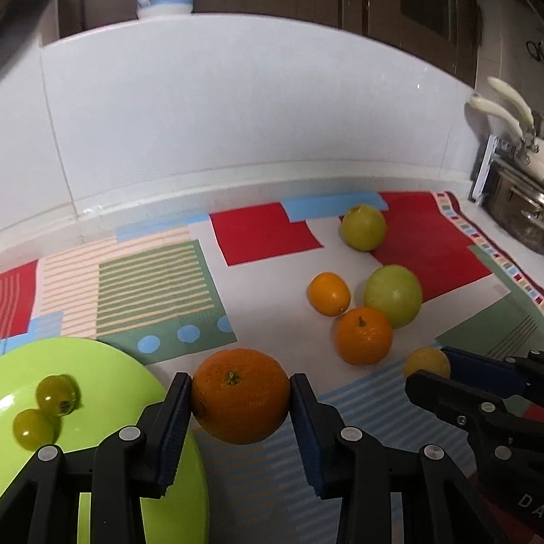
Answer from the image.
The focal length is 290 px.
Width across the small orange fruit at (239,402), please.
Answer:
roughly 3.9 cm
